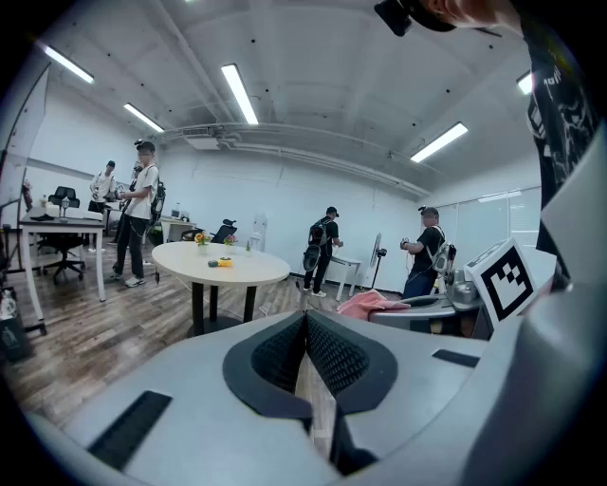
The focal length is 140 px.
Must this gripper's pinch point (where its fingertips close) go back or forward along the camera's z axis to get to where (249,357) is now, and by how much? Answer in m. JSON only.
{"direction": "back", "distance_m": 0.053}

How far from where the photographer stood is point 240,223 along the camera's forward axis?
3.51 metres

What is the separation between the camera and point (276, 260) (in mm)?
1266

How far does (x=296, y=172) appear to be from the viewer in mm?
3537

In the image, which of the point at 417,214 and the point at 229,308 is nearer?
the point at 229,308

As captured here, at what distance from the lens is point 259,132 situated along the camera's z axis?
297.3 cm

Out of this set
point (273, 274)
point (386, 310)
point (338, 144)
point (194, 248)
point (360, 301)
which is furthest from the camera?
point (338, 144)

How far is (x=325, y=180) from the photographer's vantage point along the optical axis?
355.7cm

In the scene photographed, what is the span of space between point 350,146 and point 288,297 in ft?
12.49

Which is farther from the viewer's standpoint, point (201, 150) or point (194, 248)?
point (201, 150)

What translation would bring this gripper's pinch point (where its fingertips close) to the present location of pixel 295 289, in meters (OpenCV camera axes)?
(-0.160, 0.878, 2.588)

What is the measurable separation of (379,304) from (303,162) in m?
4.02

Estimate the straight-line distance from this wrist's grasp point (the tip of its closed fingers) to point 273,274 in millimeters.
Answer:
791

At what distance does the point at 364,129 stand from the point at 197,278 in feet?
13.87

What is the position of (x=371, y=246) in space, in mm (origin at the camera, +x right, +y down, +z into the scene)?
(1791, 117, 3585)

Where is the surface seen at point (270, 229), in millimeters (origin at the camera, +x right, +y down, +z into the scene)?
(-810, -316, 3526)

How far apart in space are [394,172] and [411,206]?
1165 millimetres

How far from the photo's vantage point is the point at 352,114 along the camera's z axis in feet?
8.19

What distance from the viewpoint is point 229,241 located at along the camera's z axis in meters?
1.10

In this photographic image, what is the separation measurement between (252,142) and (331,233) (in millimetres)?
3076

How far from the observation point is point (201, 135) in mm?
2653

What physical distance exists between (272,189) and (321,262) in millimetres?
2231

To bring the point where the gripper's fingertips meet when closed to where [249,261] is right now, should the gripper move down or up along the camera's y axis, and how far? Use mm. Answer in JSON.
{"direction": "down", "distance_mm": 95}

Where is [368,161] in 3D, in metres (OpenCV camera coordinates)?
(1.681, -2.070, 3.255)

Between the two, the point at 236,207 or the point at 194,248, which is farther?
the point at 236,207

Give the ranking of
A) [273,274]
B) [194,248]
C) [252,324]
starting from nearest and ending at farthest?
1. [252,324]
2. [273,274]
3. [194,248]

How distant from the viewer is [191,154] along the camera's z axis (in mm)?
3435
